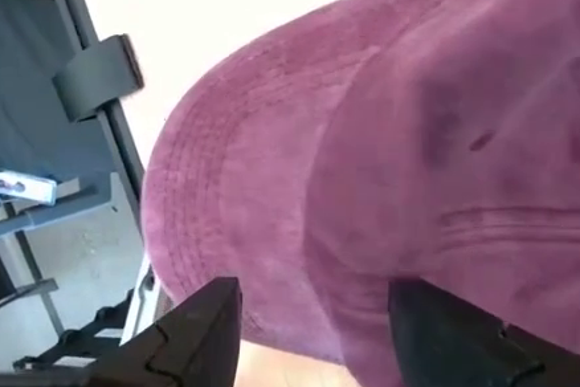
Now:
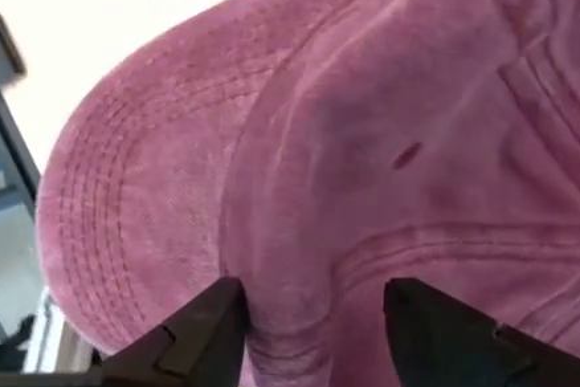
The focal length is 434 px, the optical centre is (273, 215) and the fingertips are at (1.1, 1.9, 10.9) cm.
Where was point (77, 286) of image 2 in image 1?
[173, 248]
